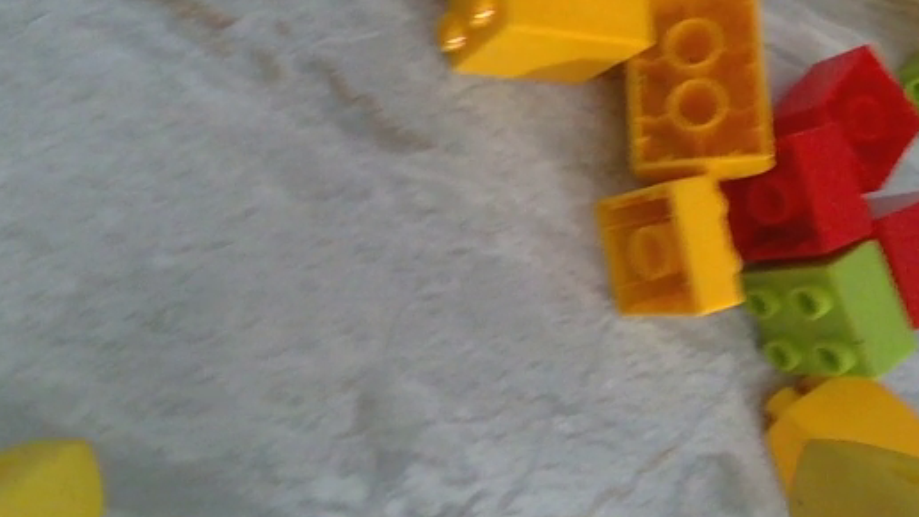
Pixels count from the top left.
Q: As the wrist camera sees it, which direction, left or right, takes the gripper away from contact with the orange brick at (669,244)?
1) right
2) left
A: 2) left
Q: If the robot shifts sideways to the camera's left, does it go away from or toward the orange brick at (669,244)?
1) toward
2) away from
A: 2) away from
